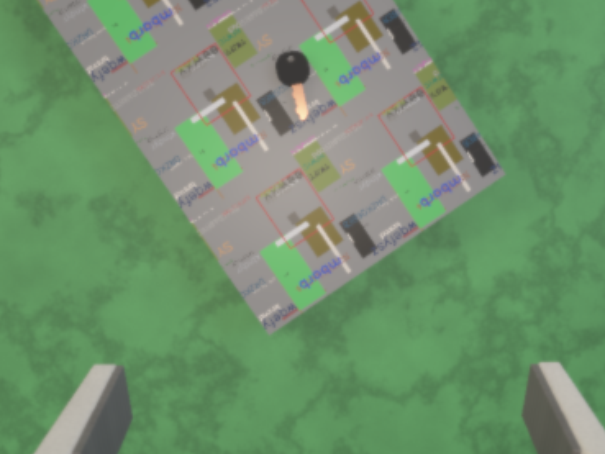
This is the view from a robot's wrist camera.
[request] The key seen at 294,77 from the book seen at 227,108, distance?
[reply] I'd say 1.6 inches.
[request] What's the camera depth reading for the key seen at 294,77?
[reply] The depth is 13.3 inches.
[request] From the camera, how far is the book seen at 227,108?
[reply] About 13.5 inches.
